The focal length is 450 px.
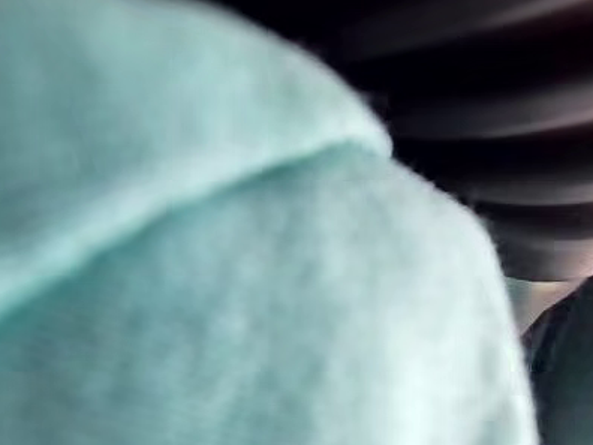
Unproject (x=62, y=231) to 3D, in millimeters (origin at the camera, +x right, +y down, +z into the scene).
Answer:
(-33, 1, 63)

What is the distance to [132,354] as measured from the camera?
60mm

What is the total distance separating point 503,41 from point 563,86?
1.2 cm

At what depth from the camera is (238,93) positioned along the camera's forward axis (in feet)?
0.257

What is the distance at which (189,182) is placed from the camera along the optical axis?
6.4 cm

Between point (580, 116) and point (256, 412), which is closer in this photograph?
point (256, 412)

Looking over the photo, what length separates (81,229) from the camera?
2.52 inches

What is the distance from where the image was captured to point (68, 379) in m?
0.059

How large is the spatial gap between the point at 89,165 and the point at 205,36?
1.05 inches

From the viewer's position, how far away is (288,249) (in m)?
0.061

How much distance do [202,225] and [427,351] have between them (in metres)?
0.037

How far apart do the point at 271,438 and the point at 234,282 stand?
0.020 metres

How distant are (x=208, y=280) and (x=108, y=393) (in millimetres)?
23

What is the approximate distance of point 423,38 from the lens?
71 mm

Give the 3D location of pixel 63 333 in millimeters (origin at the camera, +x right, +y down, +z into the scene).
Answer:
(-32, 15, 59)

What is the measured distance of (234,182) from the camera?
0.065m

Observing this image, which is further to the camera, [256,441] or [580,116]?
[580,116]

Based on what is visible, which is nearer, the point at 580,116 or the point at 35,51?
the point at 35,51

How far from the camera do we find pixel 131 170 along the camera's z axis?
0.218ft

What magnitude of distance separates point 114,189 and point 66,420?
33mm

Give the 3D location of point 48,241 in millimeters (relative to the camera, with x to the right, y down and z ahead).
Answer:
(-34, 3, 61)
